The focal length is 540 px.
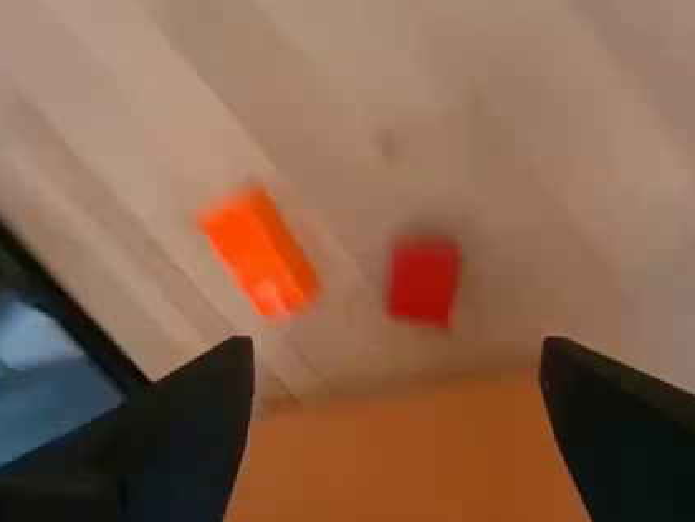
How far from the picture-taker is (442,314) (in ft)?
0.806

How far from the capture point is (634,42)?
189 mm

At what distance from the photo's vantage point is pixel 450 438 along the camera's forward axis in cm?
20.9

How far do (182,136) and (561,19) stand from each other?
0.595 feet

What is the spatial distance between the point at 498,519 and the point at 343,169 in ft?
0.517

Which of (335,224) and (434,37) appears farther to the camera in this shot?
(335,224)

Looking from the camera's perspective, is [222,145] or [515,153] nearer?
[515,153]

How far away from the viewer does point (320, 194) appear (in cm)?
25.8

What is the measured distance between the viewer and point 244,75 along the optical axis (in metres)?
0.246

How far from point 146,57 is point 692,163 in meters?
0.244

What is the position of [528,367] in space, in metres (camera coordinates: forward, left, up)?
(0.253, -0.086, -0.050)

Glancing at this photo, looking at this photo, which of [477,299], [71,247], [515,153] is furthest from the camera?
[71,247]

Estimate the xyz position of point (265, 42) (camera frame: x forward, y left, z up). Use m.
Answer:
(0.236, 0.036, 0.096)

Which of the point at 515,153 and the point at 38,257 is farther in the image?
the point at 38,257

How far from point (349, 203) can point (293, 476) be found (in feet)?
0.414

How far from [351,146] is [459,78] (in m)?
0.056

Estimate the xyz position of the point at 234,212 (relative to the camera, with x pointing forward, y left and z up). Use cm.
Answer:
(26.1, 5.5, 2.3)

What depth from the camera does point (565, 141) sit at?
21.1 centimetres

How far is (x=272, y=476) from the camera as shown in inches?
9.58

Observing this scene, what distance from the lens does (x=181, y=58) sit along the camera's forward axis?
254 mm

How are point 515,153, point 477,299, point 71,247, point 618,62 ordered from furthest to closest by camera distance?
point 71,247 → point 477,299 → point 515,153 → point 618,62

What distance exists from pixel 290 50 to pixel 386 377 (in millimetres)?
171

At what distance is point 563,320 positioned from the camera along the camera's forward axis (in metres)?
0.241
